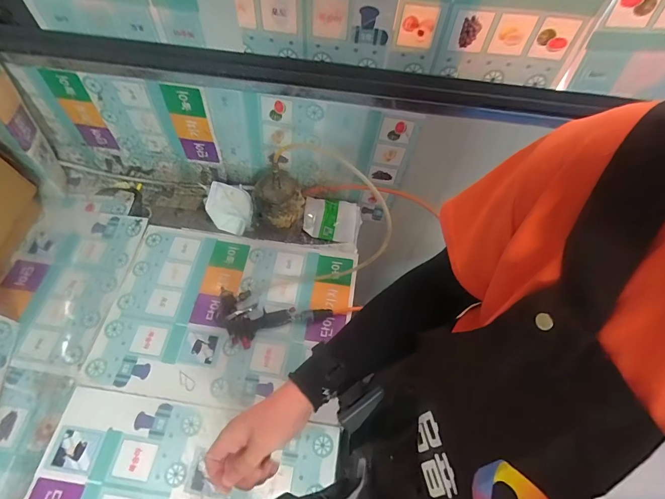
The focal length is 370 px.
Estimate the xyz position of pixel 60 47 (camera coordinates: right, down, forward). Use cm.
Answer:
(-53.9, -40.1, 73.6)

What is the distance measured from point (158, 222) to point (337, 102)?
0.553m

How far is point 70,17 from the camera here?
68.4 centimetres

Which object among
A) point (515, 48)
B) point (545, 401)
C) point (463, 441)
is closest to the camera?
point (545, 401)

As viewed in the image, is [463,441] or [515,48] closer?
[463,441]

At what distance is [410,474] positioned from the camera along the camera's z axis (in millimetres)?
434

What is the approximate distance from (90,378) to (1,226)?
1.292 ft

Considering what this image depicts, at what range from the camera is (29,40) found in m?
0.730

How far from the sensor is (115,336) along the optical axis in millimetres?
806

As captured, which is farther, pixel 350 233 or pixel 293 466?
pixel 350 233

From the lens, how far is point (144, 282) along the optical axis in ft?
2.860

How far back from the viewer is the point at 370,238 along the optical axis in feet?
3.813

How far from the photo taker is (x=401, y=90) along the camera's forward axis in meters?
0.753

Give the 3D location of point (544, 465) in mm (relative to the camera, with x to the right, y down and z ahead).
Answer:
(151, 155, 266)

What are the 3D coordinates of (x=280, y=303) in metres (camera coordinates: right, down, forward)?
(-0.119, 0.124, 0.858)

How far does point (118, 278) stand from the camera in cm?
87.5

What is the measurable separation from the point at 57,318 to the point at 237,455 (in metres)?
0.636

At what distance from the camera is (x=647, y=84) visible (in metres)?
0.694

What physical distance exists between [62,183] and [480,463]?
1.119 metres

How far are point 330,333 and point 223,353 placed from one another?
23.5cm

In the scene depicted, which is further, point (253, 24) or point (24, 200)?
point (24, 200)

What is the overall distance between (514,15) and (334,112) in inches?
14.42

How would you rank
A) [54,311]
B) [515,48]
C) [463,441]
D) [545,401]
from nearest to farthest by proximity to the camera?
[545,401] < [463,441] < [515,48] < [54,311]
